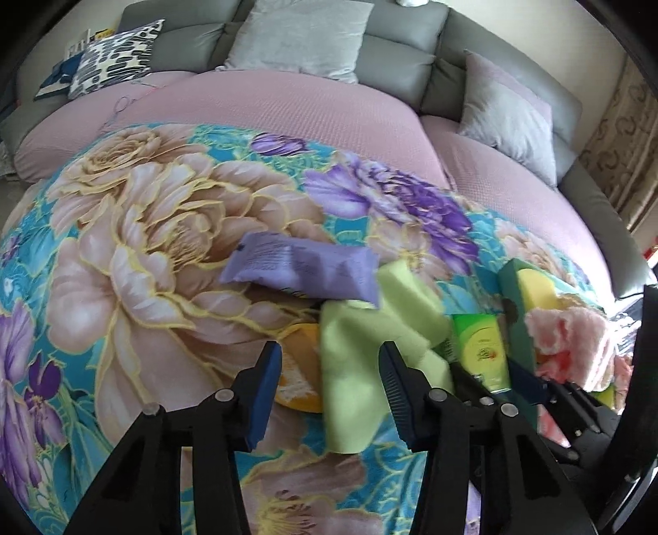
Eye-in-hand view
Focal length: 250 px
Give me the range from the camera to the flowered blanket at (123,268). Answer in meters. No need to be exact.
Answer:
I'd estimate 0.14 meters.
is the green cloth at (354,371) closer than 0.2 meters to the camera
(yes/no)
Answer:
Yes
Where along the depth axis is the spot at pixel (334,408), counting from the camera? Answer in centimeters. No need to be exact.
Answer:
It's roughly 12 centimeters from the lens.
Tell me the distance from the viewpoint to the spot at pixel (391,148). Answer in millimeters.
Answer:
About 349 millimeters from the camera.
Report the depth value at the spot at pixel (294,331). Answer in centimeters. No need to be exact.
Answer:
14 centimeters from the camera.
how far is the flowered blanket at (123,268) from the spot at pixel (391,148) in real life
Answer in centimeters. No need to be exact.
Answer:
Estimated: 38 centimeters.
